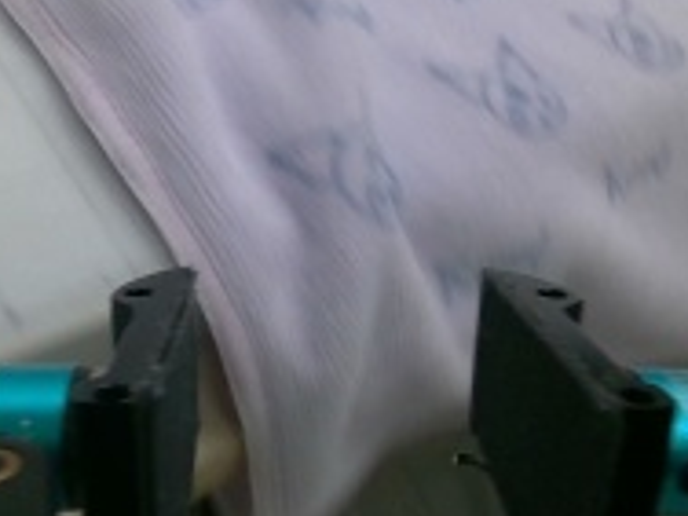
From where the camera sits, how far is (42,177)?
124 millimetres

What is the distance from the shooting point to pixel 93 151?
128 mm

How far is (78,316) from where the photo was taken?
111 millimetres

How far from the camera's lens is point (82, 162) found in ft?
0.421

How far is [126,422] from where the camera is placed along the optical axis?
68mm

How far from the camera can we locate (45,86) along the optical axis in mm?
136

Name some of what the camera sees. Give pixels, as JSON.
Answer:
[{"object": "cloth", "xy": [345, 203]}]

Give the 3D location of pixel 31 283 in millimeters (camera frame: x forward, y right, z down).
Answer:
(111, -46, 4)

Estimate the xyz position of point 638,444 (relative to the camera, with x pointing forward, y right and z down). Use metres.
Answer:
(0.073, 0.026, 0.017)

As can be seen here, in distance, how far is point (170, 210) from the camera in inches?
4.46

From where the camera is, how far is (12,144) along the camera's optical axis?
12.6 centimetres
